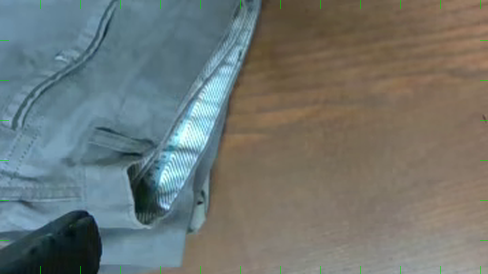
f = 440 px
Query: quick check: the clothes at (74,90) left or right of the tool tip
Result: Left
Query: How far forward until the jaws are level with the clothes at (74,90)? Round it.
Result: 21 cm
